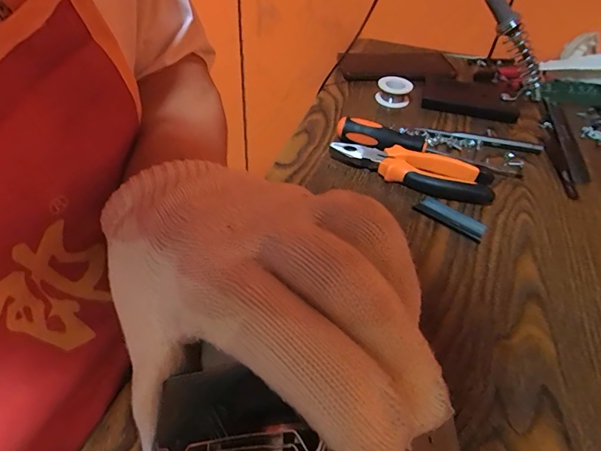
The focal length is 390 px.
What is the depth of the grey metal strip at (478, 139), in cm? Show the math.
Opposite edges: (413, 128), (543, 150)
Physical span ≈ 14.2 cm
Span in the image = √((543 - 413)² + (150 - 128)²) = 132 px
Distance = focal length · physical span / span in the image = 390 · 14.2 / 132 = 42.0 cm
